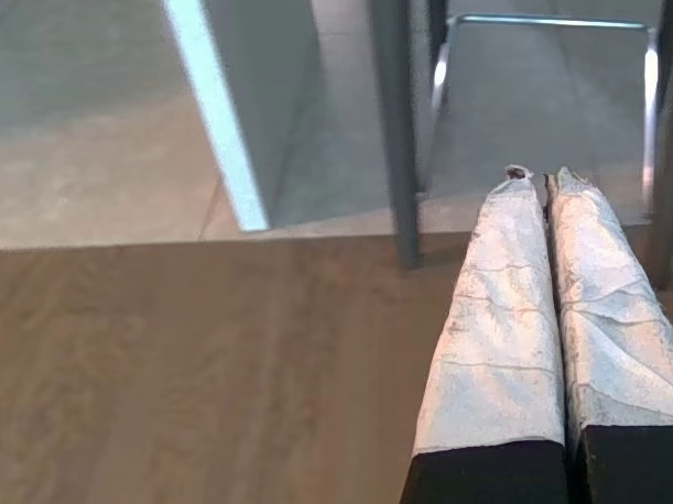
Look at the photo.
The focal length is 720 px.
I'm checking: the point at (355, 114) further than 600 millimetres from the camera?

Yep.

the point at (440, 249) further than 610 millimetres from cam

Yep.

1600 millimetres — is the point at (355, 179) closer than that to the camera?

Yep.

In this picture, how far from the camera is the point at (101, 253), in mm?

~1148 millimetres.

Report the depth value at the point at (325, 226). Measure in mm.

~1114 millimetres.

